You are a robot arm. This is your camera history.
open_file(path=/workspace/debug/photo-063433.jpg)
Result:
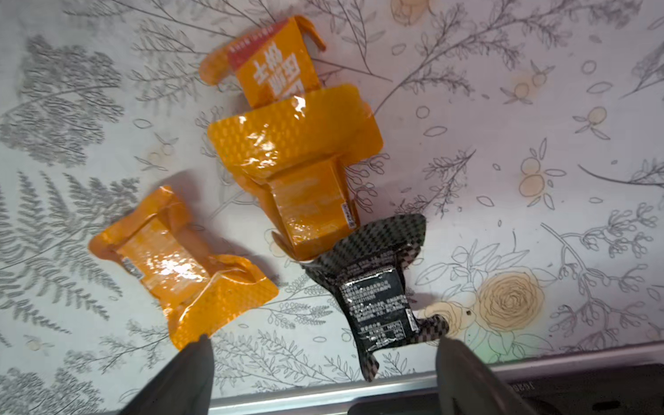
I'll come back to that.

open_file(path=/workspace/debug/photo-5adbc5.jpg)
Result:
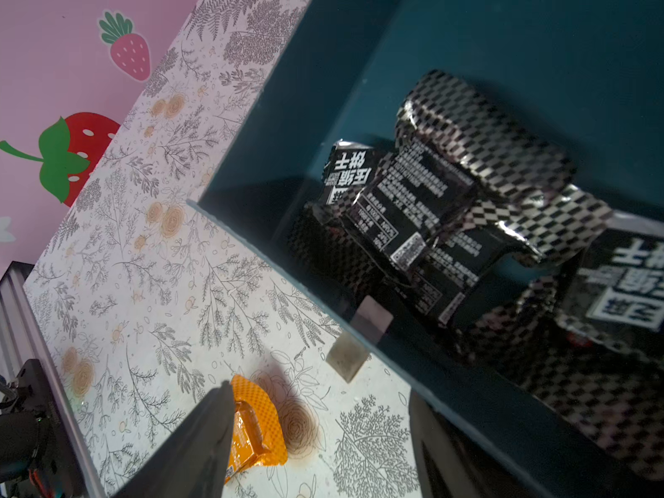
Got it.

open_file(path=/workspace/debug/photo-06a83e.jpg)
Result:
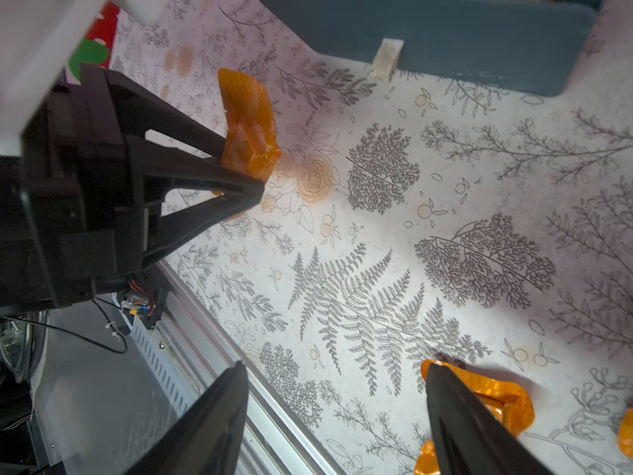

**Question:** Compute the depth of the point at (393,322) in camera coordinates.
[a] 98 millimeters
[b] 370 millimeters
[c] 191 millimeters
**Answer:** c

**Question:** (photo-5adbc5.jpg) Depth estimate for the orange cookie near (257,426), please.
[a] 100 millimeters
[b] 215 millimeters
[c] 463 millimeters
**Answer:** b

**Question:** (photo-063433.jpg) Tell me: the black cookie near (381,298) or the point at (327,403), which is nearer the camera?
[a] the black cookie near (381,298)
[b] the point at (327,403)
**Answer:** a

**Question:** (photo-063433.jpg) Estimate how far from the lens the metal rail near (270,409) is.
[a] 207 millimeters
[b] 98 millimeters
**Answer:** a

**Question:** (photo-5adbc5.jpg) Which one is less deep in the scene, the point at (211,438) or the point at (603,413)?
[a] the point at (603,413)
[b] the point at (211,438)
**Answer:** b

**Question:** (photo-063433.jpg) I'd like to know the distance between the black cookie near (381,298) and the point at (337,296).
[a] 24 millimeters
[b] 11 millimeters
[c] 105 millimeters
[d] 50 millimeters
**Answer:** a

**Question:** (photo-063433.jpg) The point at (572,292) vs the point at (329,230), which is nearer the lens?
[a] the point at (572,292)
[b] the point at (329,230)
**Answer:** b

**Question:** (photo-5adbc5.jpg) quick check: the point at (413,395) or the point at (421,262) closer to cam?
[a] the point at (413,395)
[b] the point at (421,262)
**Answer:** a

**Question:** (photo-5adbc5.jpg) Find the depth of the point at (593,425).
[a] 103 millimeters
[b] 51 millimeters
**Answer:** a

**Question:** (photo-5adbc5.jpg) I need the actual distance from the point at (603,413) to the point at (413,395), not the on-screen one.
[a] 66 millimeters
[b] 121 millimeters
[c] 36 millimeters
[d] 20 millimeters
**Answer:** a

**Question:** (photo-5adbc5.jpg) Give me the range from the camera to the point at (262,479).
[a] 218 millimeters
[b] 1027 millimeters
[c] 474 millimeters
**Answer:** a

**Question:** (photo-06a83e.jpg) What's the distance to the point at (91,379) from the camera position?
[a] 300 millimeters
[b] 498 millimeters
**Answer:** b

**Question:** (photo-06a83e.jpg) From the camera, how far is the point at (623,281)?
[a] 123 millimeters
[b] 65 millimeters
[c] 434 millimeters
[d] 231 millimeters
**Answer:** a

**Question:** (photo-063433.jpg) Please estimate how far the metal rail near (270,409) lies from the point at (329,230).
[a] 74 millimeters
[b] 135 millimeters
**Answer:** b

